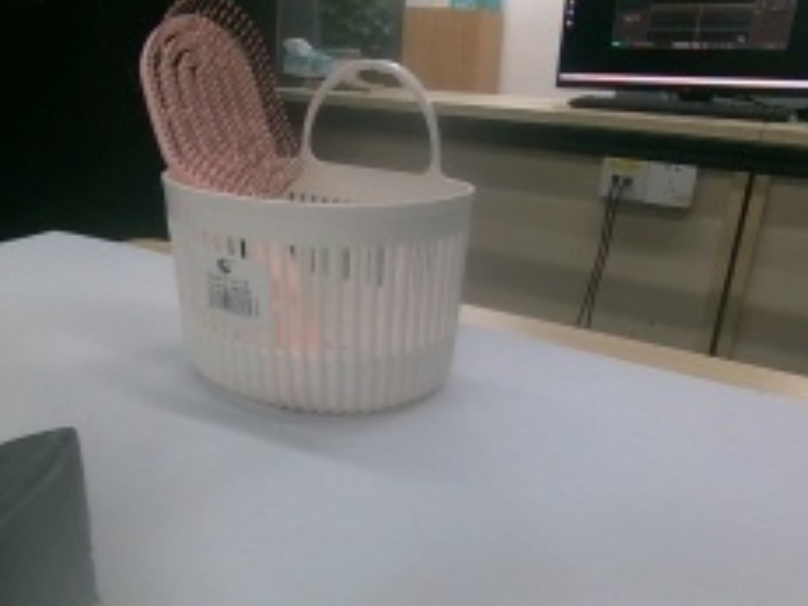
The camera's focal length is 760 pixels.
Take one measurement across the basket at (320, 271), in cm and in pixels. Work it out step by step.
True size ≈ 14.0 cm
Edge pixels: (177, 261), (468, 222)
Size in pixels = √((468 − 177)² + (261 − 222)²) = 294 px
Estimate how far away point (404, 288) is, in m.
0.34
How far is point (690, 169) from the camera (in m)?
1.36
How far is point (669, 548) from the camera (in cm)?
27.4
